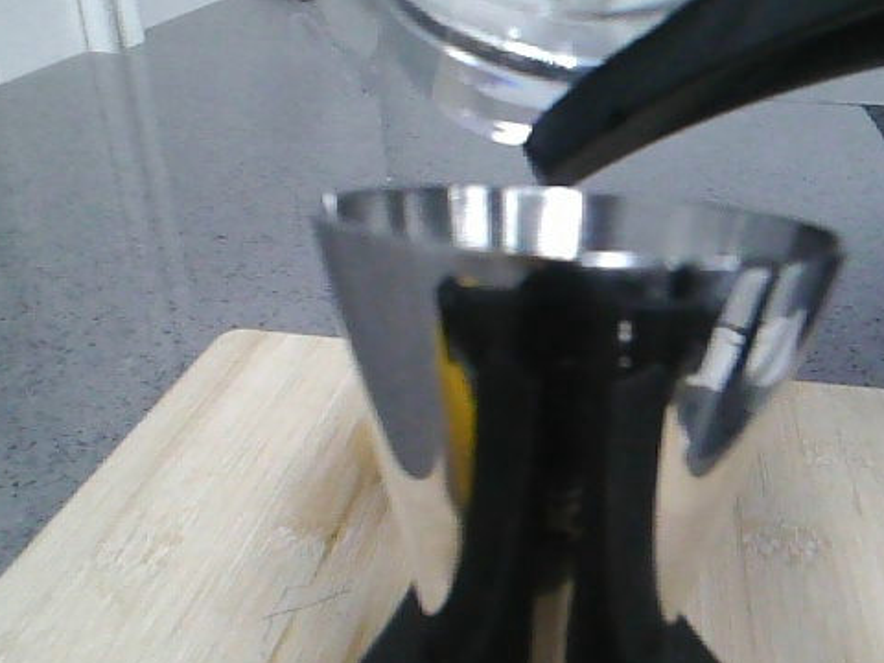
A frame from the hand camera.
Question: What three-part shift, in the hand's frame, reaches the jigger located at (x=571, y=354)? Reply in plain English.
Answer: 0.00 meters right, 0.05 meters up and 0.04 meters back in the hand's frame.

